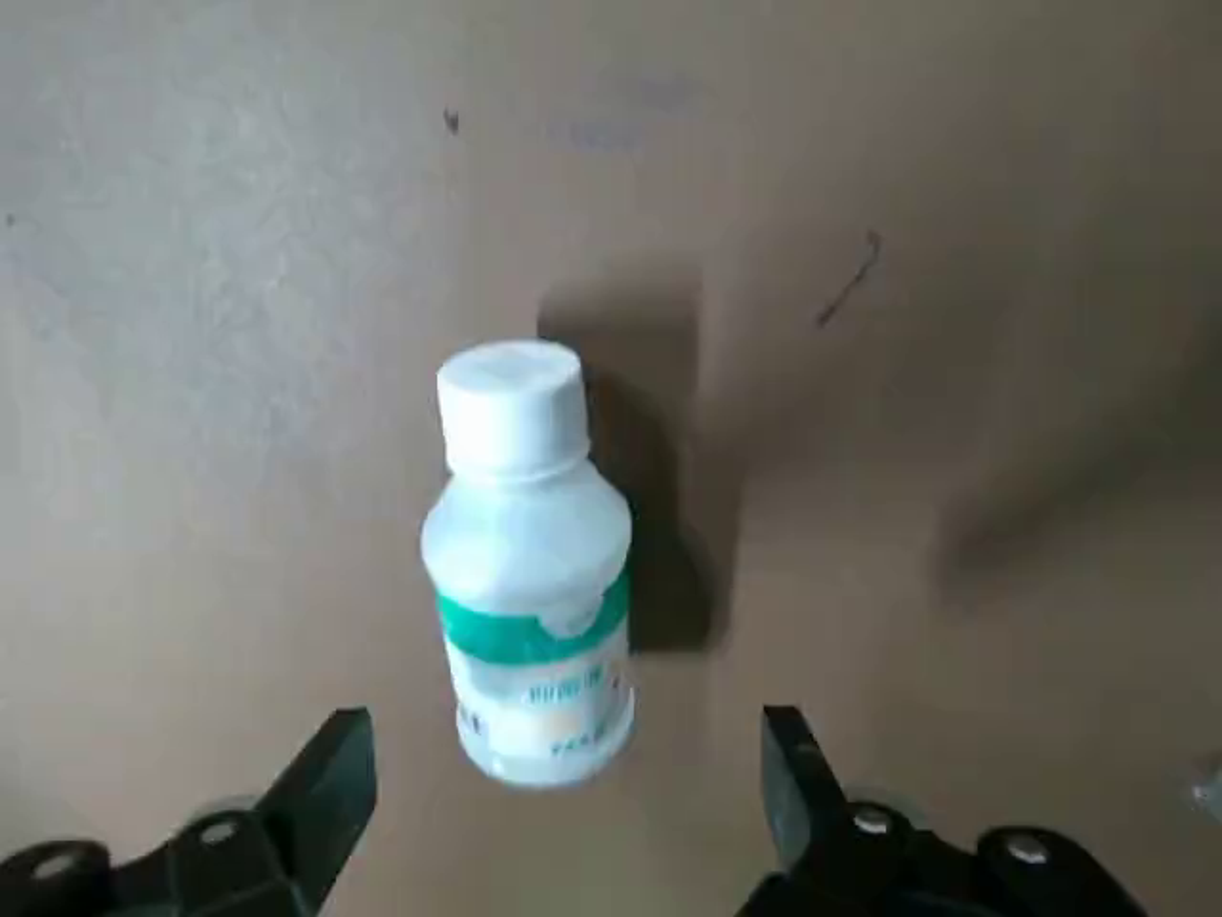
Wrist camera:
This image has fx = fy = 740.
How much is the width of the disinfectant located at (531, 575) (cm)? About 4.3 cm.
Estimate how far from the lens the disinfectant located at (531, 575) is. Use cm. About 14.8 cm from the camera.
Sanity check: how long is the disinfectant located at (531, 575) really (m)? My estimate is 0.104 m.
